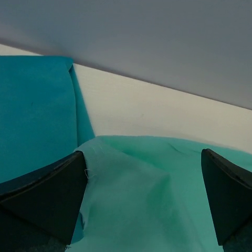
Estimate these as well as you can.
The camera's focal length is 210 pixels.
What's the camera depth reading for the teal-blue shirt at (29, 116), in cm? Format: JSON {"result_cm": 22.9}
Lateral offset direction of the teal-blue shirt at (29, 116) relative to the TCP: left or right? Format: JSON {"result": "left"}
